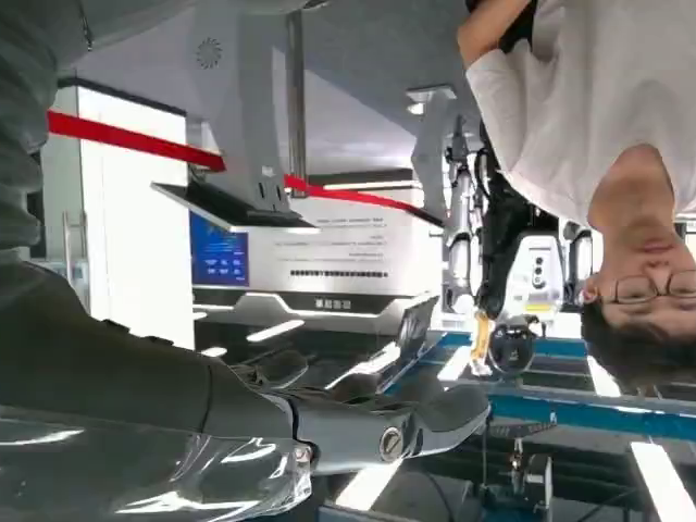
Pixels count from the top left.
line length point (471, 293) to the seated person seen at (647, 98) - 4 ft
lens-to-point (516, 302) distance - 6 ft
how much farther point (458, 182) is than the seated person seen at (647, 98) - 4 ft
